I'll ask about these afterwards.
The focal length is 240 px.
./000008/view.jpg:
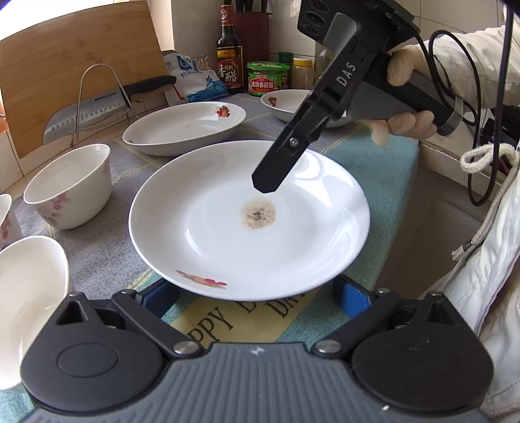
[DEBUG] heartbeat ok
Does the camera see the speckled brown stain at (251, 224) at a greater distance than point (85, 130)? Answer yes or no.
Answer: no
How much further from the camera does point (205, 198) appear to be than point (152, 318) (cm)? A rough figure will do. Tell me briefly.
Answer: Just about 14 cm.
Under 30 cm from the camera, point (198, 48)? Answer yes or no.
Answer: no
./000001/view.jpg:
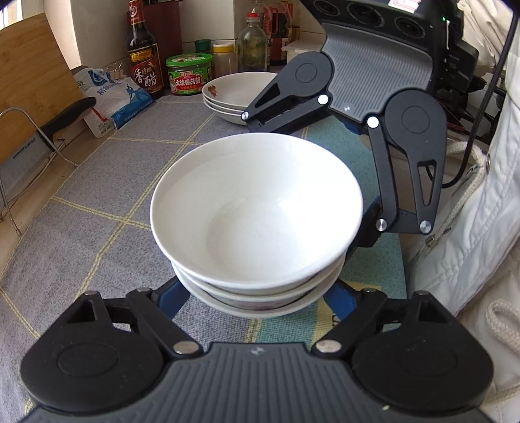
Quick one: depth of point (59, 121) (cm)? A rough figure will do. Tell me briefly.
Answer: Depth: 25 cm.
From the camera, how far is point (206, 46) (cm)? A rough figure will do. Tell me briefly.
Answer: Roughly 45 cm from the viewpoint.
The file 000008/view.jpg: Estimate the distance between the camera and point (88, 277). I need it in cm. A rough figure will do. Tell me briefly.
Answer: Depth: 15 cm.
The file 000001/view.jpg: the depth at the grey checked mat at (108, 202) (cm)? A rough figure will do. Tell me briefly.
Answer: Maybe 24 cm.
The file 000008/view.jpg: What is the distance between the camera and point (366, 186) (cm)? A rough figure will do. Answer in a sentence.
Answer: Its depth is about 24 cm.
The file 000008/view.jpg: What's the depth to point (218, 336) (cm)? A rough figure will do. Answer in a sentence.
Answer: The camera is 13 cm from point (218, 336).
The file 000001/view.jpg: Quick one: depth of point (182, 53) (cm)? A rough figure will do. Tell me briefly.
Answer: Close to 51 cm.
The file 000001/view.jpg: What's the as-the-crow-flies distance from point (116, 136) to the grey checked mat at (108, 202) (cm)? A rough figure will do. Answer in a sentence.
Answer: The distance is about 17 cm.
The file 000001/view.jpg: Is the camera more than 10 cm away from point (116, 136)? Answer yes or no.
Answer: yes
